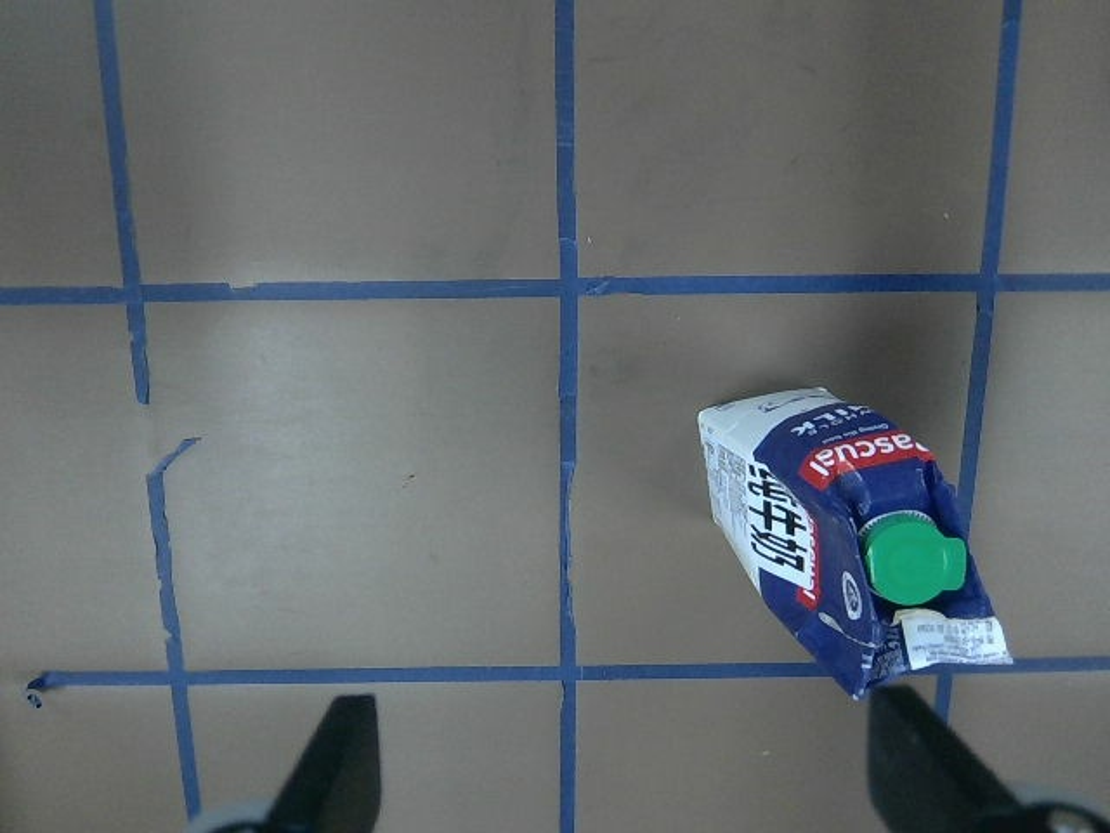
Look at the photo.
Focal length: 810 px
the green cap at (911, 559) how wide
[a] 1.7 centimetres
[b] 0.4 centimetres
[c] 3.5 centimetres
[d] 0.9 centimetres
[c] 3.5 centimetres

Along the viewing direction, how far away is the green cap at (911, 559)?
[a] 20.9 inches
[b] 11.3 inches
[b] 11.3 inches

